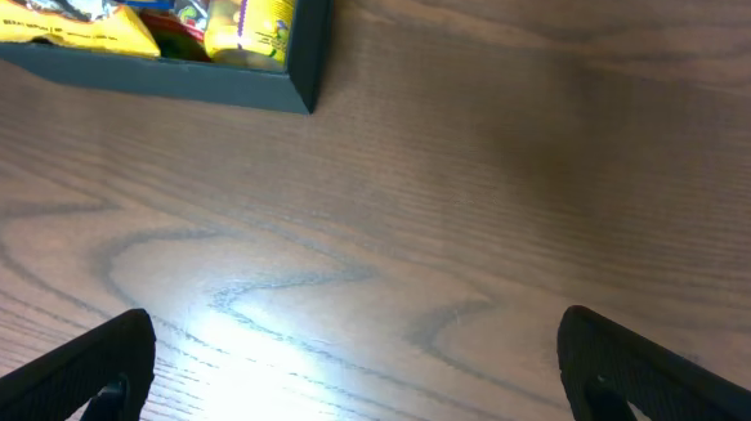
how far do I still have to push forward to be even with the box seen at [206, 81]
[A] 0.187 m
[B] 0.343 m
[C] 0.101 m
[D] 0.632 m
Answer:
A
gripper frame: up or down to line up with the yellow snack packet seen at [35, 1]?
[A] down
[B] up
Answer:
B
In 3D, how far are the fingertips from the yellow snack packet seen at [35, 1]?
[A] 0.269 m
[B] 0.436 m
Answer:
A
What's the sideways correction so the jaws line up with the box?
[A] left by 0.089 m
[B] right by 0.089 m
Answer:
A
